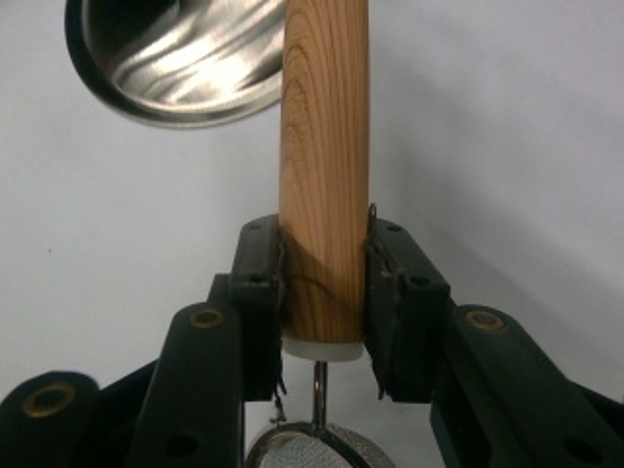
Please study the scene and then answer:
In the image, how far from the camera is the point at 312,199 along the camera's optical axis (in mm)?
95

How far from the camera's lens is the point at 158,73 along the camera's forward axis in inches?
7.13

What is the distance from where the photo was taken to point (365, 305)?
0.097 metres

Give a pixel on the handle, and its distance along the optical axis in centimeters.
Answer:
(324, 166), 9.5 centimeters

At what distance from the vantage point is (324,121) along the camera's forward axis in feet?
0.312

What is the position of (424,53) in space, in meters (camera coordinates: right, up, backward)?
(0.044, 0.072, -0.171)

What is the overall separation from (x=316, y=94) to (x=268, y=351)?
0.057 metres

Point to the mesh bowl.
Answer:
(318,449)

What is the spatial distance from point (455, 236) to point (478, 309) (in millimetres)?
81

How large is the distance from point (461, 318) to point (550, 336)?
89 mm

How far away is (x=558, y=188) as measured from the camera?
0.153m

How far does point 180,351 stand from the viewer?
0.062 meters

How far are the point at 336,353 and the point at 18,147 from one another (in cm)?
18.6

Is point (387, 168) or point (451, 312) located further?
point (387, 168)

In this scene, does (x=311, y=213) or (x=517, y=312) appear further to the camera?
(x=517, y=312)

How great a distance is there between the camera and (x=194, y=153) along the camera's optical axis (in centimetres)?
17.6

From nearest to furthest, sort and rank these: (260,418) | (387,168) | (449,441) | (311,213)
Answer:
(449,441), (311,213), (260,418), (387,168)

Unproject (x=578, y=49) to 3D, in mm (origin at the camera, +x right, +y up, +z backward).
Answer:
(97, 68, -163)

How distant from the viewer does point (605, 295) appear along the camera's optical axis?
0.474ft
